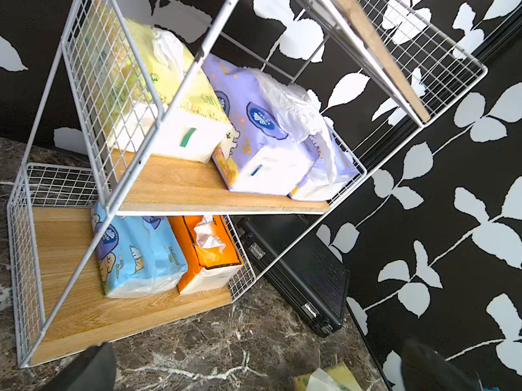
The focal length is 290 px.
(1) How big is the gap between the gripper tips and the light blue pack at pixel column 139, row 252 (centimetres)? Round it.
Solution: Roughly 34 cm
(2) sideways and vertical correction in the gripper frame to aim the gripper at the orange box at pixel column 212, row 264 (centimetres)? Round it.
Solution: Left by 8 cm and down by 20 cm
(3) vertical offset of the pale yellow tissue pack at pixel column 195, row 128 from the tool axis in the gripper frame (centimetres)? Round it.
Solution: Up by 3 cm
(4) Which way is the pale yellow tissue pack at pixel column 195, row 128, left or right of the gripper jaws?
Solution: Left
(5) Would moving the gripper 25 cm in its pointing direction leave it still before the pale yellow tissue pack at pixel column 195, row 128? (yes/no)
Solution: No
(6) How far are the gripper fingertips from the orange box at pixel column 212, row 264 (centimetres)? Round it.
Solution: Roughly 35 cm
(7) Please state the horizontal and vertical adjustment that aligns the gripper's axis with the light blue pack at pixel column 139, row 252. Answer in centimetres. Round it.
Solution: Left by 17 cm and down by 15 cm
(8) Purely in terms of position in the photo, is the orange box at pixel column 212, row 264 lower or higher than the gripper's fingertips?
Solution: Higher
